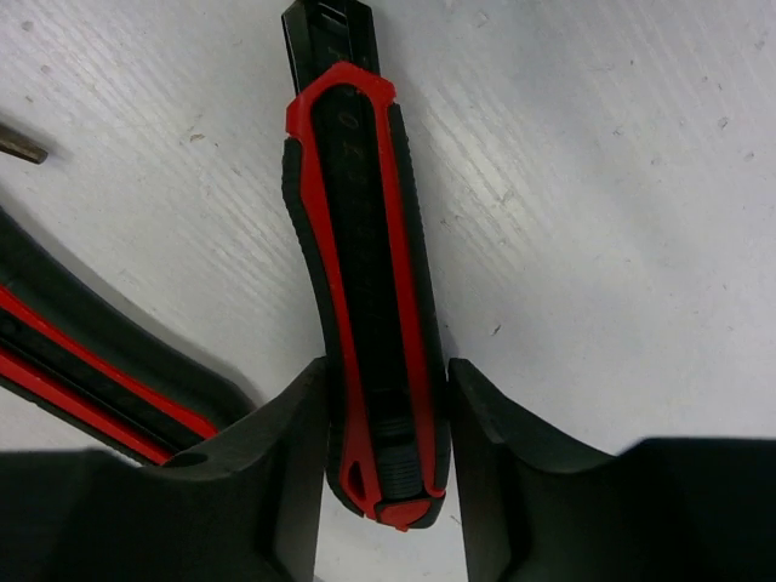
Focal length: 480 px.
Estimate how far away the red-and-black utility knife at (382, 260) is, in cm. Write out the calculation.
True span ~ 2.9 cm
Opposite edges: (310, 272), (425, 254)
Apparent span = sqrt((425 - 310)**2 + (272 - 254)**2) = 116 px
Distance from the camera = focal length * true span / apparent span = 480 * 2.9 / 116 = 12.0 cm
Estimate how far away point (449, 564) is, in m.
0.189
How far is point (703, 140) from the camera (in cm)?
12.9
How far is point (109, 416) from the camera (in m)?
0.134
